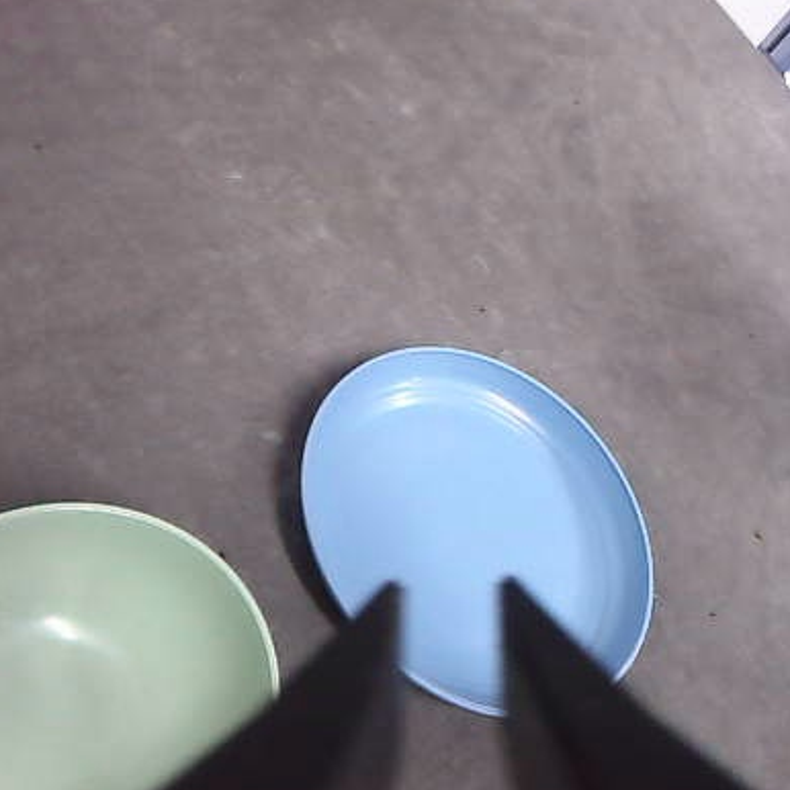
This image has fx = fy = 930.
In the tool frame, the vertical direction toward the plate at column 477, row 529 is down.
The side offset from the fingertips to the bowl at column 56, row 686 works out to 14.8cm left.
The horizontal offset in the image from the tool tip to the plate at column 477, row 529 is 1.1cm right.
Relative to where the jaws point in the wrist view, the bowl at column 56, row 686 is 15.5cm down.
